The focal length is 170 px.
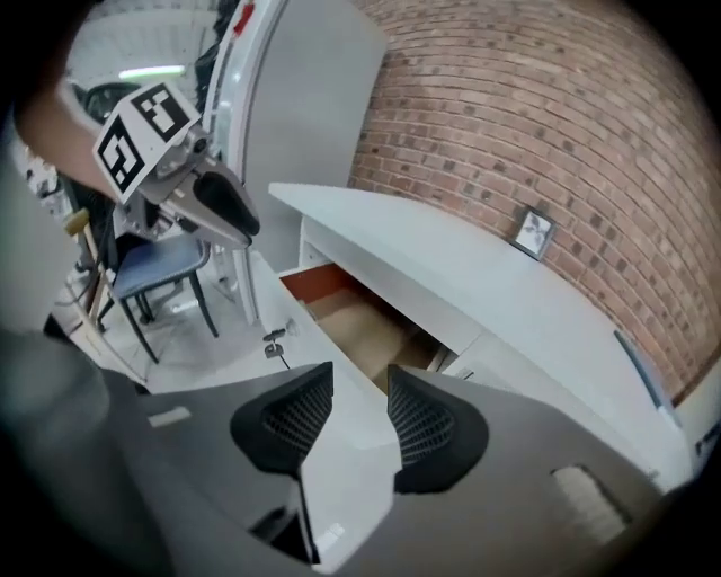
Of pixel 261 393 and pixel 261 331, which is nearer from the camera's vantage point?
pixel 261 393

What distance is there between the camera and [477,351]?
0.147 meters

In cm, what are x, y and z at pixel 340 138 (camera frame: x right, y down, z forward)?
(-8.9, -61.4, 58.1)

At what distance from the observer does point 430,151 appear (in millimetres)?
535

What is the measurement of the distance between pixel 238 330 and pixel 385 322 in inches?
31.67

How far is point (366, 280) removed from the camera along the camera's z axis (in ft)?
0.733

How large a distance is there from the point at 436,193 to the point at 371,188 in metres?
0.330

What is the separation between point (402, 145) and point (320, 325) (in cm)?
76.7

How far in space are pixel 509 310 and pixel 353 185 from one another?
3.059ft

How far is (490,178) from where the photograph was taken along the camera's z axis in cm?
44.1

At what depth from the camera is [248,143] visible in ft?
1.202

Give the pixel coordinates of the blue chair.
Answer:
[157, 265]

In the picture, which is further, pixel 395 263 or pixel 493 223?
pixel 493 223

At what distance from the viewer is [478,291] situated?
96 millimetres

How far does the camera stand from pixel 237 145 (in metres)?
0.346

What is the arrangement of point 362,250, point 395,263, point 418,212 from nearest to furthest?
point 395,263 < point 362,250 < point 418,212

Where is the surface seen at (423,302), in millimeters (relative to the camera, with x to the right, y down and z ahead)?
(66, 21, 175)

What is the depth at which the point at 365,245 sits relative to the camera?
12.4cm
